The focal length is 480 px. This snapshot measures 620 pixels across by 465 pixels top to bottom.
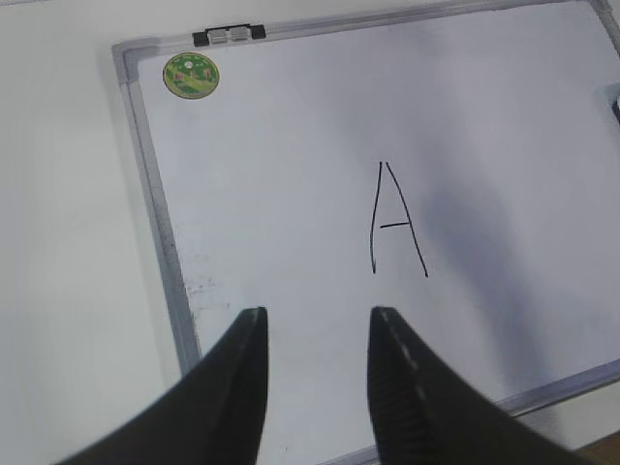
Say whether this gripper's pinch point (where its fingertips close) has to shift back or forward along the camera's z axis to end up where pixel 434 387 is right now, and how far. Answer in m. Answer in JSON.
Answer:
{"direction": "back", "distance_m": 0.039}

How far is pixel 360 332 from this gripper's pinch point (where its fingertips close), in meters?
0.317

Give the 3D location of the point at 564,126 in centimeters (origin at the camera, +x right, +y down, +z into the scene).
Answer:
(28.5, -10.1, 53.9)

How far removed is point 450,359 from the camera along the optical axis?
1.413ft

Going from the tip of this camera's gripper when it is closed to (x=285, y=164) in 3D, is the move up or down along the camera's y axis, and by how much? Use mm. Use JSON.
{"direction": "up", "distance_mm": 84}

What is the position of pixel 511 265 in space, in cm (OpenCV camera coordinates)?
(19.8, 4.9, 47.2)

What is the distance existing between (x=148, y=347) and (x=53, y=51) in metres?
0.304

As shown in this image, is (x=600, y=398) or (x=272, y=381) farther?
(x=600, y=398)

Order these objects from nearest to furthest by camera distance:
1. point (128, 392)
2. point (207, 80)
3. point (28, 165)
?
point (128, 392) < point (28, 165) < point (207, 80)

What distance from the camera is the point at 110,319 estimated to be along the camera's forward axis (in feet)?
1.313

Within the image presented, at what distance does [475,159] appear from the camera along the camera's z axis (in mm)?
506

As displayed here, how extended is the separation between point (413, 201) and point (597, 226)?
20.0cm

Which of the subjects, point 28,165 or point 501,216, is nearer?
point 28,165

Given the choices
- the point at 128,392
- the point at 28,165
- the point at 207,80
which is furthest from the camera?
the point at 207,80

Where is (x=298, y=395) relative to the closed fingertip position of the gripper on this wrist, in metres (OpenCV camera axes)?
(-0.012, 0.118, 0.280)

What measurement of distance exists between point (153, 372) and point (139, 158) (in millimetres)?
194

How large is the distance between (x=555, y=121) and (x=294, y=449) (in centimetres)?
43.9

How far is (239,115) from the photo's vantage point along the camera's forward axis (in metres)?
0.481

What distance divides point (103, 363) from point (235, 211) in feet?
0.550

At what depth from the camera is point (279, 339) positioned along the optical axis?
1.356 feet

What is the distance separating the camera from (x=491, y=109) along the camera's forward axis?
0.530 m

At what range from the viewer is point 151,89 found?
18.69 inches

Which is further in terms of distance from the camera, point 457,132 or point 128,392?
point 457,132

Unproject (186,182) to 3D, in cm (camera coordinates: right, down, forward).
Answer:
(-11.6, -3.2, 44.8)

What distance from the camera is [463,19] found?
1.862 ft

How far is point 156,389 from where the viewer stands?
0.387 meters

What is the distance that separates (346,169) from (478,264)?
0.159 m
